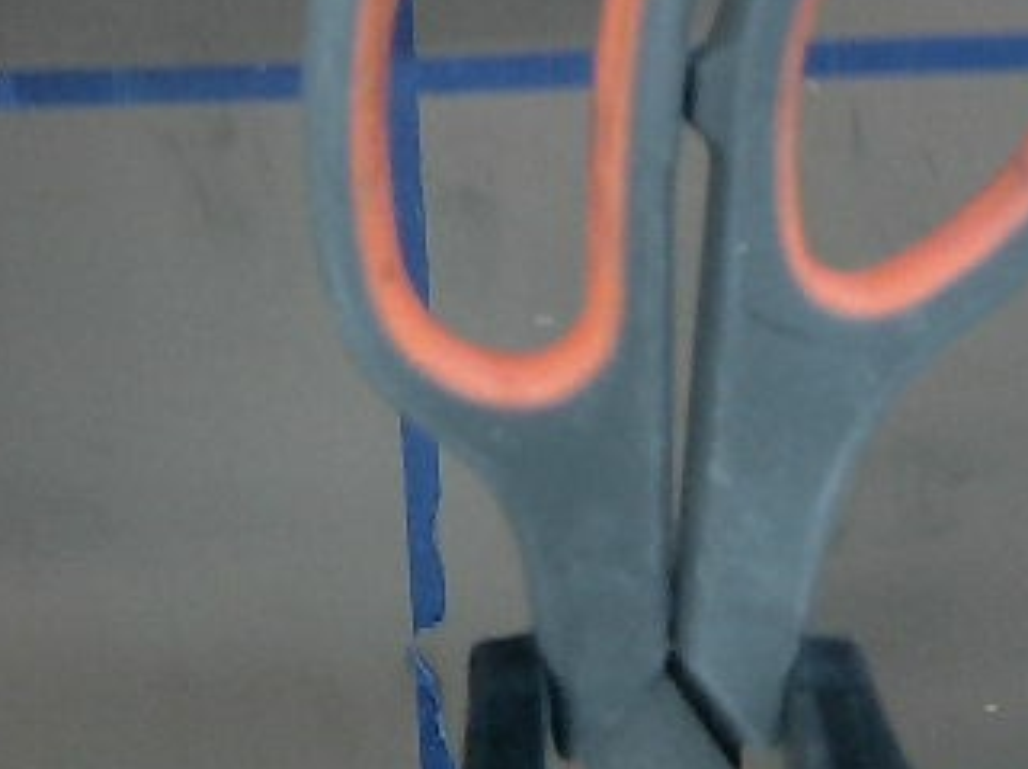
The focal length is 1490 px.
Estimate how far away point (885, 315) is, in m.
0.14
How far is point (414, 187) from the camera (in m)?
0.39
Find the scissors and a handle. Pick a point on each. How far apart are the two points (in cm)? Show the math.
Scissors: pixel (670, 616), depth ≈ 14.8 cm
Handle: pixel (558, 424), depth ≈ 13.9 cm
Offset in the image plane ≈ 2.3 cm
Depth offset = 14.8 − 13.9 = 0.9 cm
Distance = √(offset in the image plane² + depth offset²) = √(2.3² + 0.9²) = 2.5 cm
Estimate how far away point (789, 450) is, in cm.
14.2
